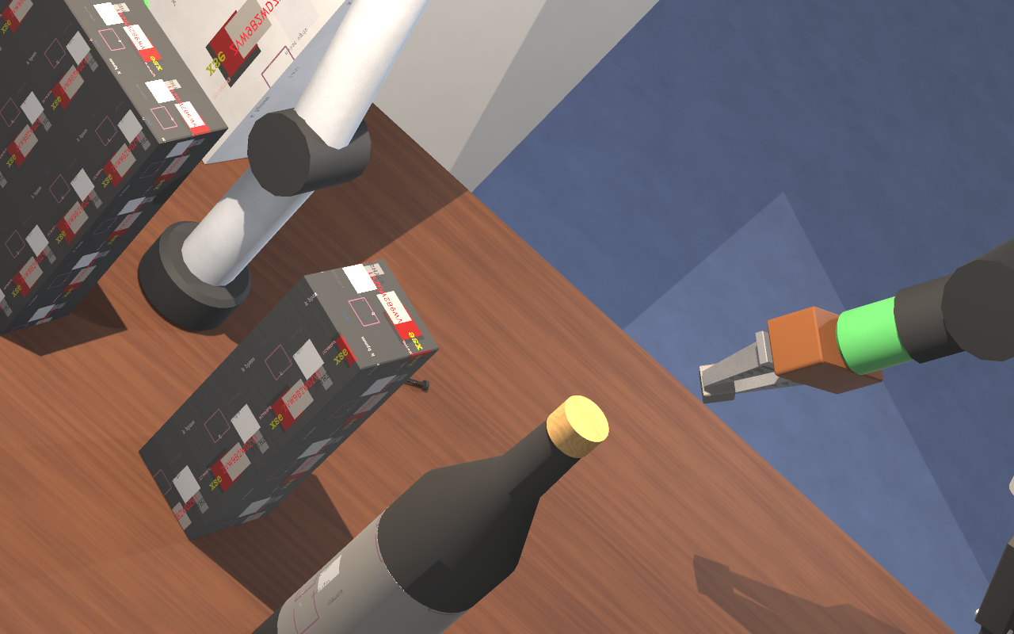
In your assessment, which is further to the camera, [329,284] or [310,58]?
[310,58]

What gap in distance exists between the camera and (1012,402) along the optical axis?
12.043 feet

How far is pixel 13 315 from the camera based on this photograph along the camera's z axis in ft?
5.033

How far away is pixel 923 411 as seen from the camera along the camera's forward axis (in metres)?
3.511

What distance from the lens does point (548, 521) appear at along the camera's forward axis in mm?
1757

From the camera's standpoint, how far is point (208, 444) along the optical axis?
4.977 feet

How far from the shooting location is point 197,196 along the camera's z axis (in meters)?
1.731

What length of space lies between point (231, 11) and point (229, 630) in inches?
17.60

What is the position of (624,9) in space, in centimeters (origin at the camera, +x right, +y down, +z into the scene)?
(13.7, -35.9, 288.6)

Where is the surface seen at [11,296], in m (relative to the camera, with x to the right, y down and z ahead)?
(-0.306, -0.012, 1.531)

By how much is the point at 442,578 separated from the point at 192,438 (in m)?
0.215

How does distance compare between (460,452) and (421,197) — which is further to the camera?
(421,197)

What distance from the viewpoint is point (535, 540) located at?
173.8cm

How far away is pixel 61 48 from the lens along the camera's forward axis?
1457 millimetres

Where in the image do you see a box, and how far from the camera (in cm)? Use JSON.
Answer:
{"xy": [287, 396], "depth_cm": 146.6}

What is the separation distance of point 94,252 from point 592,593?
45.0 cm

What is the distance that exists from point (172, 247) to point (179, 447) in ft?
0.530

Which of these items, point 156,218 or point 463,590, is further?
point 156,218
